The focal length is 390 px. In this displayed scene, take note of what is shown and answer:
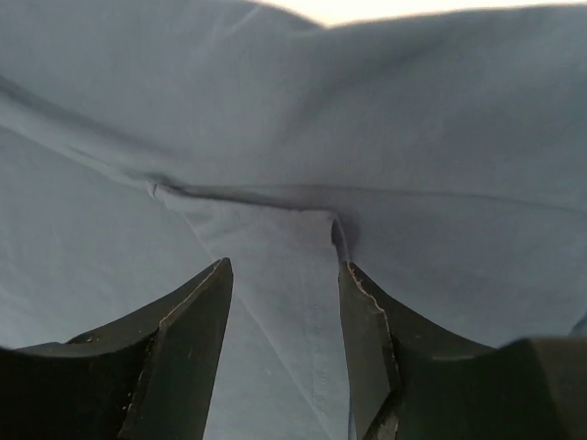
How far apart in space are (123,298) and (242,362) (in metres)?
0.099

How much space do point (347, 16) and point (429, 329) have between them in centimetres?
14.7

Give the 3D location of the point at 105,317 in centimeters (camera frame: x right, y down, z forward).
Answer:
(-13.6, 7.1, 28.0)

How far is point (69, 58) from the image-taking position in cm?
24.2

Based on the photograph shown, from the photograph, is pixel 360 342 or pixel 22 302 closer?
pixel 360 342

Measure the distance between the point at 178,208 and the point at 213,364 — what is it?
13.0 centimetres

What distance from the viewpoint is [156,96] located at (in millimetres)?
222

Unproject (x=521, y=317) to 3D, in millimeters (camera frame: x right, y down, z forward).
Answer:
(101, 43, 166)

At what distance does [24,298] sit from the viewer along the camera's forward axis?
1.039 ft

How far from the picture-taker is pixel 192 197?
22.2cm

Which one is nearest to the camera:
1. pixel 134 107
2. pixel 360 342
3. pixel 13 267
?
pixel 360 342

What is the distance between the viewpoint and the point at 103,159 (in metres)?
0.246

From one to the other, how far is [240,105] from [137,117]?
6.9 centimetres

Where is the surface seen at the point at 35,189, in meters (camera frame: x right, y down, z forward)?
(-0.189, -0.023, 0.283)

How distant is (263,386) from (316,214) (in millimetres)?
114

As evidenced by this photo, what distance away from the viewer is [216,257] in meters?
0.224

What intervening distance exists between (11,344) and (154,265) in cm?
19.9

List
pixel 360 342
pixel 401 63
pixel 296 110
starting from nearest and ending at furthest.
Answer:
pixel 360 342, pixel 401 63, pixel 296 110

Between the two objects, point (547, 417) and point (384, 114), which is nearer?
point (547, 417)

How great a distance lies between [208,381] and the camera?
0.365ft

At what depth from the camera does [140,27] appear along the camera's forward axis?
219 millimetres

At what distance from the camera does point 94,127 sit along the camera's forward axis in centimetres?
24.1

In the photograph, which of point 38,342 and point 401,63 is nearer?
point 401,63
